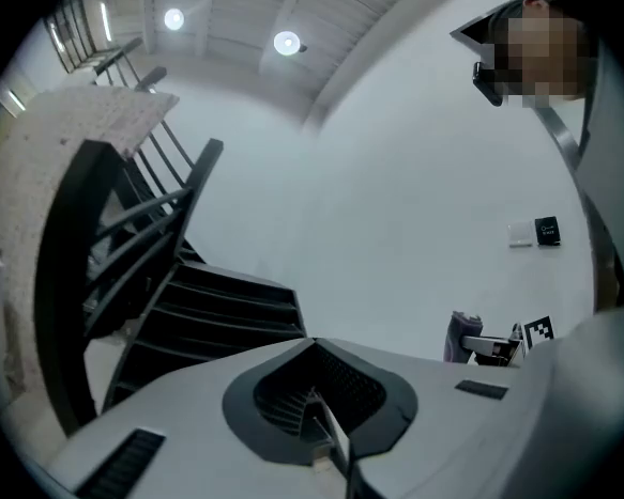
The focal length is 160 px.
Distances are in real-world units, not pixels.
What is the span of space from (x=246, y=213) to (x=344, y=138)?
1.841 meters

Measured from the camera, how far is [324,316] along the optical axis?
1.124 meters

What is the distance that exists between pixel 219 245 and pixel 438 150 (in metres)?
2.742

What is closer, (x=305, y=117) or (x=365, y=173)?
(x=365, y=173)

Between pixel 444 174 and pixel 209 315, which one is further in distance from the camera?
pixel 209 315

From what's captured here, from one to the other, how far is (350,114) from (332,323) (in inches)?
97.78

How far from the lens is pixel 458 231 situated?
19.99 inches

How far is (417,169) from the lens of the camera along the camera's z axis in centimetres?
74.4

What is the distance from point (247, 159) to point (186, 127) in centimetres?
131.0

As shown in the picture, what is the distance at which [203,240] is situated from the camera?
223.9 centimetres

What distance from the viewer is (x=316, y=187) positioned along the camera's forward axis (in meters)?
2.060

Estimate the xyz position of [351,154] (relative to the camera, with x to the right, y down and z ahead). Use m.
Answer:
(0.394, -0.961, 1.468)

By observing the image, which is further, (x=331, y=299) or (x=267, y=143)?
(x=267, y=143)

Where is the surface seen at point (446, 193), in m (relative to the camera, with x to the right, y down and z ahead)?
(0.603, -0.252, 0.578)

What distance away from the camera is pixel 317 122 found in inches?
125.56

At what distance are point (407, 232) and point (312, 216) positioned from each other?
4.221 feet

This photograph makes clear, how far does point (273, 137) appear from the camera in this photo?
2820 millimetres

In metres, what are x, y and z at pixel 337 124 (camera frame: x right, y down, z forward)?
(0.386, -1.928, 2.112)

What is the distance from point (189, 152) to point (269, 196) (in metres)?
1.582

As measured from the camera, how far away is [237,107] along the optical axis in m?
2.465

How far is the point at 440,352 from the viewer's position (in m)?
0.434

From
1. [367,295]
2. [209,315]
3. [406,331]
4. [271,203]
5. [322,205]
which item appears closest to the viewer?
[406,331]

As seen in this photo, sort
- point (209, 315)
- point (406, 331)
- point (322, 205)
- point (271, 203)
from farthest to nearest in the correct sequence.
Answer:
point (271, 203) > point (322, 205) > point (209, 315) > point (406, 331)
